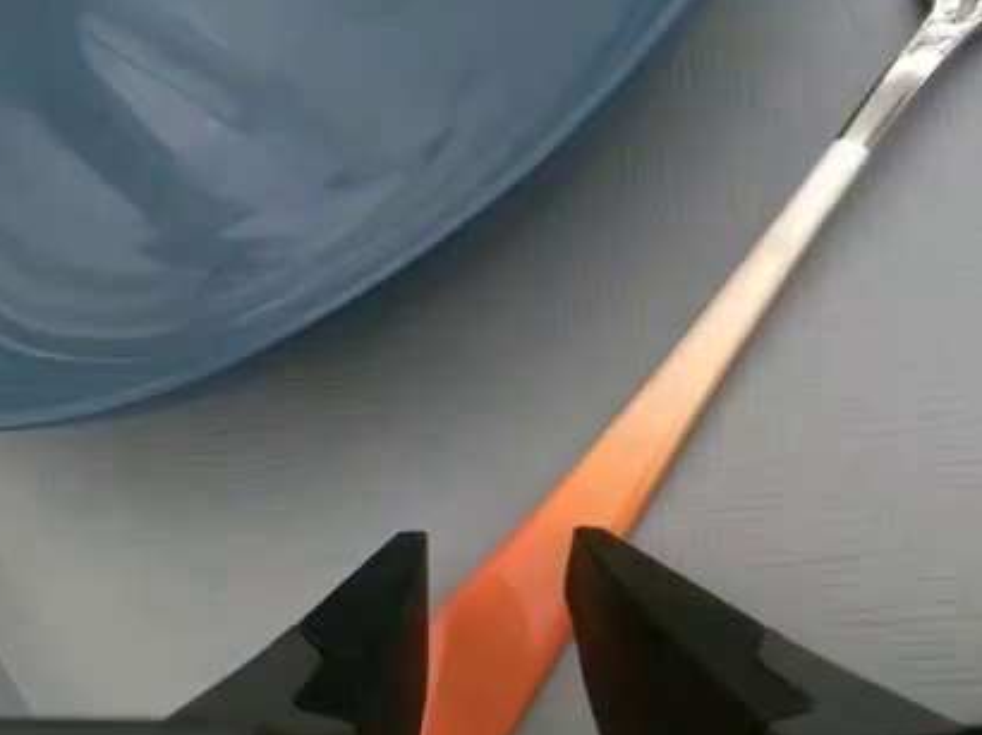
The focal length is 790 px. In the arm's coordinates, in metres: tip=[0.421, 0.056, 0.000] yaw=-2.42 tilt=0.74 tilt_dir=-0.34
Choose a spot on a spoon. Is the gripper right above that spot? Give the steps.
Spoon: pixel (501, 623)
Spot straight below the gripper: (498, 561)
Gap right in the image ≈ 0.001 m
Gap up in the image ≈ -0.008 m
Image right, in the arm's axes = (cos(yaw), sin(yaw)) = (cos(-2.42), sin(-2.42)) = (-0.751, -0.661)
Image up, in the arm's axes = (-sin(yaw), cos(yaw)) = (0.661, -0.751)
Move = gap right × image right + gap up × image up = 0.001 × (-0.751, -0.661) + (-0.008) × (0.661, -0.751) = (-0.006, 0.005) m
Goal = tip + move = (0.421, 0.056) + (-0.006, 0.005) = (0.415, 0.061) m
Length of the move = √((-0.006)² + 0.005²) = 0.008 m
Lined up (within 0.02 m)? 0.008 < 0.02, so yes
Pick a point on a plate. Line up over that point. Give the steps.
Plate: pixel (65, 187)
Spot straight below the gripper: (498, 561)
Gap right in the image ≈ -0.095 m
Gap up in the image ≈ 0.082 m
Image right, in the arm's axes = (cos(yaw), sin(yaw)) = (cos(-2.42), sin(-2.42)) = (-0.751, -0.661)
Image up, in the arm's axes = (-sin(yaw), cos(yaw)) = (0.661, -0.751)
Move = gap right × image right + gap up × image up = -0.095 × (-0.751, -0.661) + 0.082 × (0.661, -0.751) = (0.126, 0.001) m
Goal = tip + move = (0.421, 0.056) + (0.126, 0.001) = (0.547, 0.057) m
Length of the move = √(0.126² + 0.001²) = 0.126 m
Lined up before moving (within 0.02 m)? 0.126 ≥ 0.02, so no
